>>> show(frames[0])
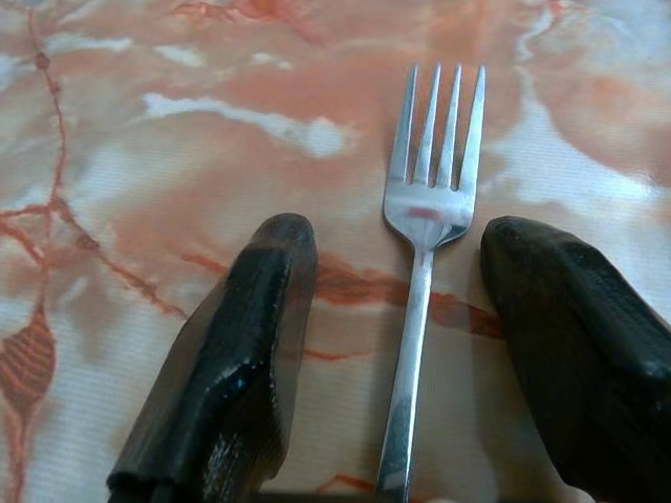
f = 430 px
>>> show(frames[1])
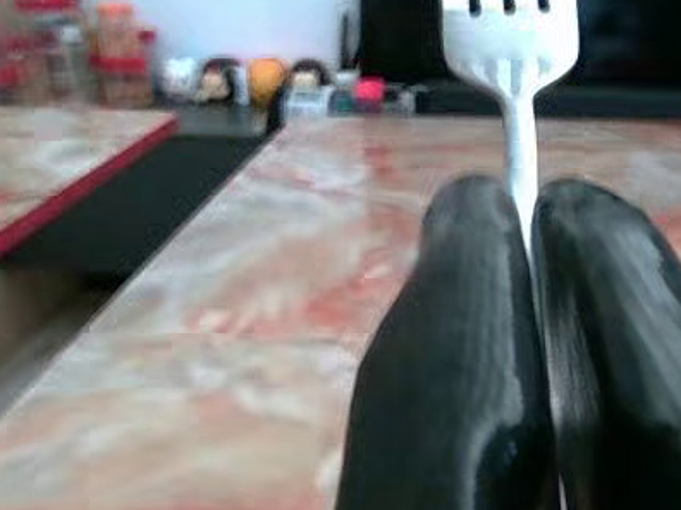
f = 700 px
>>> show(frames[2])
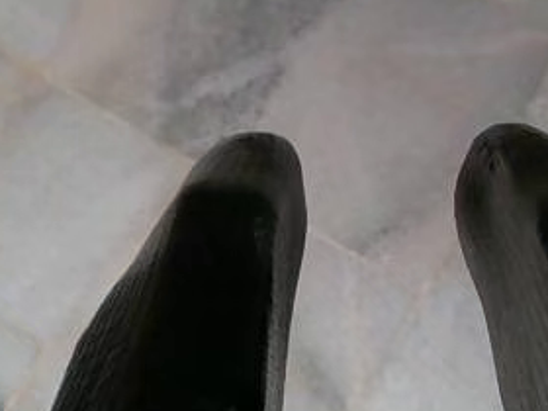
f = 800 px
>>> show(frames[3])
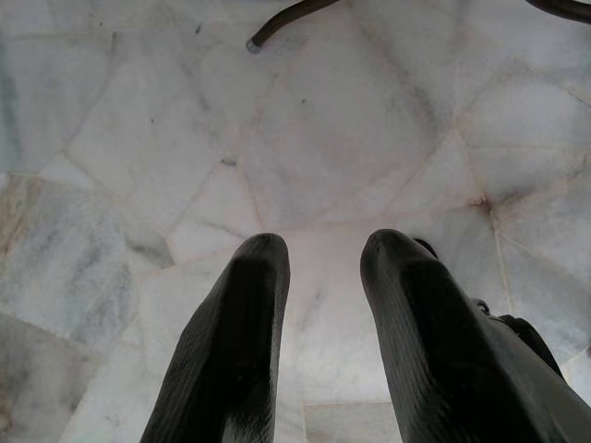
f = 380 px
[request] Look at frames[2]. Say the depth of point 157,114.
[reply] Around 77.4 cm.
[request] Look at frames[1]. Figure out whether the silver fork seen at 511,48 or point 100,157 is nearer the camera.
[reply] The silver fork seen at 511,48.
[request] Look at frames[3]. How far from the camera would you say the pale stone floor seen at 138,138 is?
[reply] Around 79.6 cm.
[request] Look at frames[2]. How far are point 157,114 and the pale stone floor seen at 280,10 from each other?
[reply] Around 15.6 cm.
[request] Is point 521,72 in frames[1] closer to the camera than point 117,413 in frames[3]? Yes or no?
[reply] Yes.
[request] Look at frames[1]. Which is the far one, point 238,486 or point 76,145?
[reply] Point 76,145.
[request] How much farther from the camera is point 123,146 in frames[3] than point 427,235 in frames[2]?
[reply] 11.3 cm.
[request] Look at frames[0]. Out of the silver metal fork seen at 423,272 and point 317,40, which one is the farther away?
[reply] Point 317,40.
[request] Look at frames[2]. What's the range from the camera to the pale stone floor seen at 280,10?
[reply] Around 73.1 cm.
